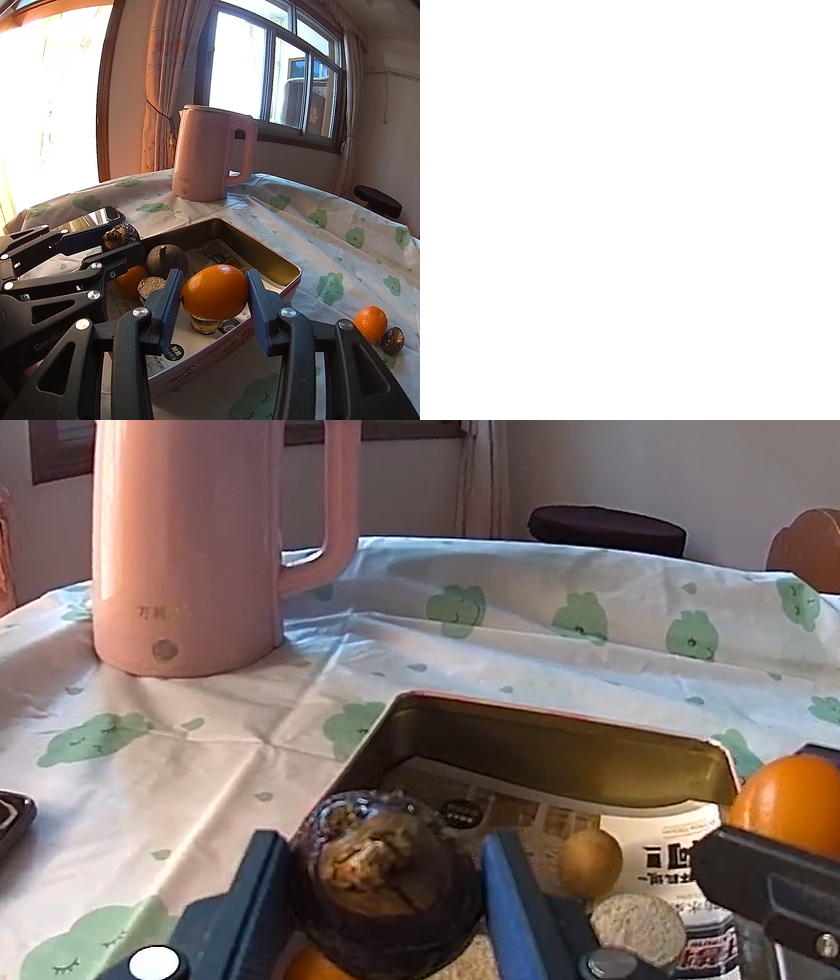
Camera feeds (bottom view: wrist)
1. Teleop here, how wide is the dark wrinkled fruit at pixel (385, 894) so I can set the jaws? Measure in cm.
3.4
2. I want to know how far the metal tin at pixel (553, 734) is from the camera. Measure in cm.
26.1
3. In this picture, how far from the camera is the pink kettle at pixel (210, 518)? Measure in cm.
36.6
4. Tell me the distance from the camera to the dark wrinkled fruit at pixel (385, 894). Measure in cm.
10.5
